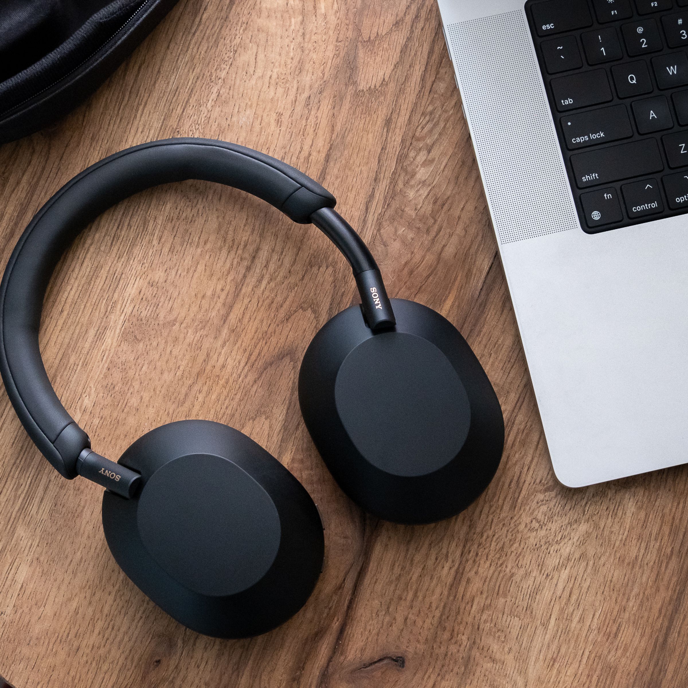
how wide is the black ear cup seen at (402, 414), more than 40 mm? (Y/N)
Y
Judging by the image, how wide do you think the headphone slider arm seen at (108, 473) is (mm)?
12 mm
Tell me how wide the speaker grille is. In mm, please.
37 mm
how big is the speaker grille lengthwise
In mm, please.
106 mm
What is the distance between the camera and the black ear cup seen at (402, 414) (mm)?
419 mm
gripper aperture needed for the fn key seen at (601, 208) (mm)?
17 mm
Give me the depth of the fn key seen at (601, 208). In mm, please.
448 mm
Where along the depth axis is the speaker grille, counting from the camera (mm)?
456 mm
